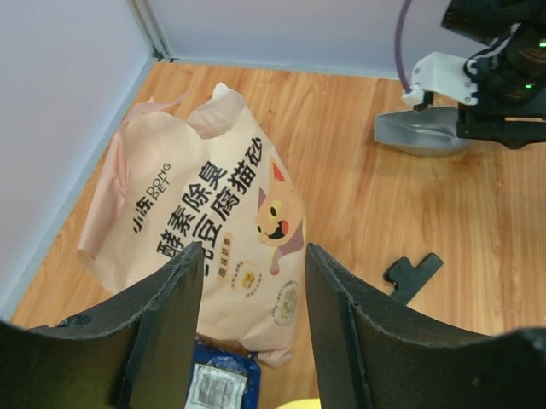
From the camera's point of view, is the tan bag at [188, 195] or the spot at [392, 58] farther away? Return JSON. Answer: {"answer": "spot at [392, 58]"}
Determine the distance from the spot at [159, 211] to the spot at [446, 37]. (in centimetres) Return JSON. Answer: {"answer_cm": 59}
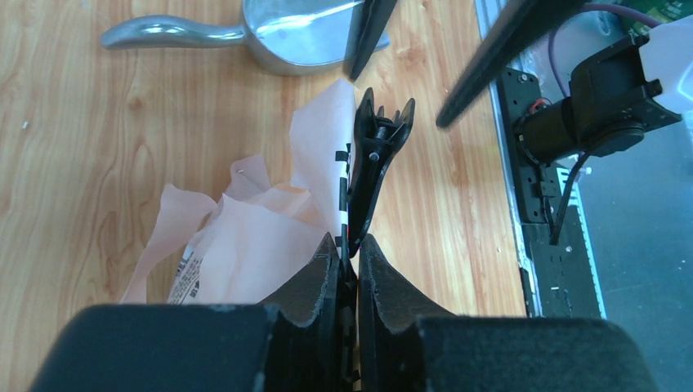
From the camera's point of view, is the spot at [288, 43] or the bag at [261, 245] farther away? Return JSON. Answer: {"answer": "spot at [288, 43]"}
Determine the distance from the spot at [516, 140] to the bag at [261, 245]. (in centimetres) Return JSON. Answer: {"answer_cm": 37}
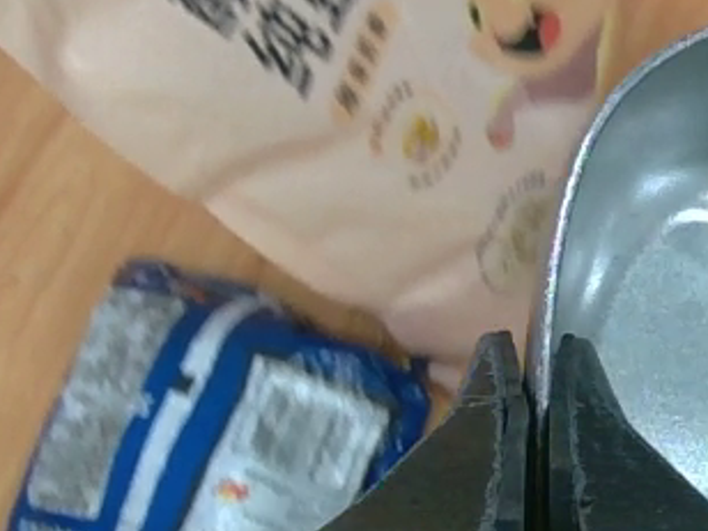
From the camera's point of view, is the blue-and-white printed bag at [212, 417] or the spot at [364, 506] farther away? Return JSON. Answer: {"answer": "blue-and-white printed bag at [212, 417]"}
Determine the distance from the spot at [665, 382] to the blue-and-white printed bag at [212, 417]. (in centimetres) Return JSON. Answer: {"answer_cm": 29}
